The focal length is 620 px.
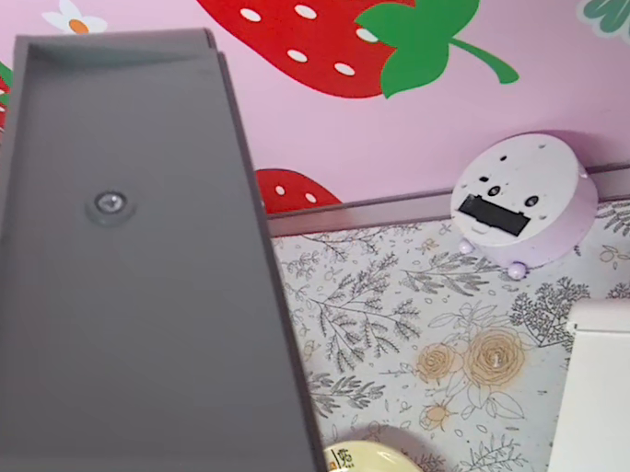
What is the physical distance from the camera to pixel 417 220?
1.879ft

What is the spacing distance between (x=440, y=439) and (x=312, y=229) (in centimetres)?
25.5

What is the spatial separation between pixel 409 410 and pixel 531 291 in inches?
4.50

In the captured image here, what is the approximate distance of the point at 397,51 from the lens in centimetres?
46.6

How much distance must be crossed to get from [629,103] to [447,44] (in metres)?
0.116

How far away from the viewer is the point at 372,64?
0.480m

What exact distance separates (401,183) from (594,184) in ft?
0.526

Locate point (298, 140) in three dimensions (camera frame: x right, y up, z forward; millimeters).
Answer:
(-21, 81, 585)

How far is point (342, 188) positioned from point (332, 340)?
150 mm

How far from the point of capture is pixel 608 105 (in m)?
0.466

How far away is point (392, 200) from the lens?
0.627m

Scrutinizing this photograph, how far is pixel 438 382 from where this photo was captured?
483mm

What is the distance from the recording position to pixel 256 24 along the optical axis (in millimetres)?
471

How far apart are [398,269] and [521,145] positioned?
12.8 cm

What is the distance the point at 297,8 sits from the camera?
1.473 feet

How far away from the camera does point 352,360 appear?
538mm

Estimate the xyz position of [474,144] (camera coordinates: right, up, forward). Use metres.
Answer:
(0.114, 0.064, 0.533)

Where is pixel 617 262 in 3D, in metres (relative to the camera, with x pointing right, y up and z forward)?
(0.182, -0.018, 0.456)
